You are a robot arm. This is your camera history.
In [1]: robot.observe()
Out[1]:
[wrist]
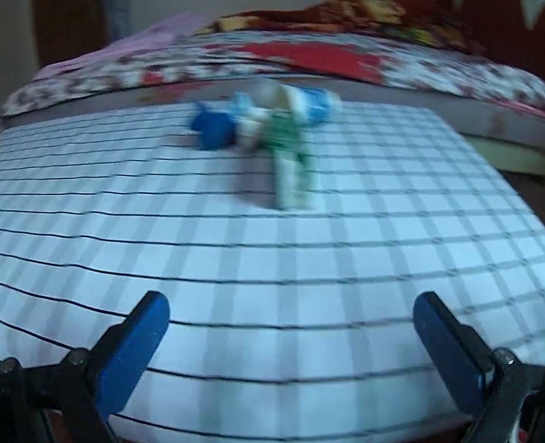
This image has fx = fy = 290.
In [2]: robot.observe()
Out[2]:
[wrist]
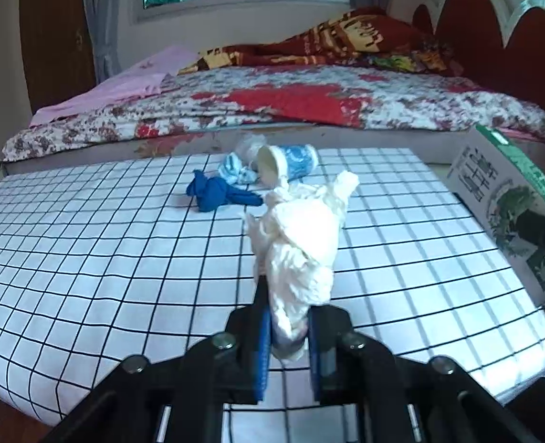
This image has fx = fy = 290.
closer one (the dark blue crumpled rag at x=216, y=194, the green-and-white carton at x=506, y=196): the green-and-white carton
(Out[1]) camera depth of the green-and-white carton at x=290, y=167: 250 mm
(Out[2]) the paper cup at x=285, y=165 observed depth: 442 mm
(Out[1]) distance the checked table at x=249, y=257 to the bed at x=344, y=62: 523 mm
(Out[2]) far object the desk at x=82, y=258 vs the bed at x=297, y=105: the bed
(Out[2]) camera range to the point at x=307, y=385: 218 mm
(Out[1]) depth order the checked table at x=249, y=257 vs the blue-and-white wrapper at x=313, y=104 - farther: the blue-and-white wrapper
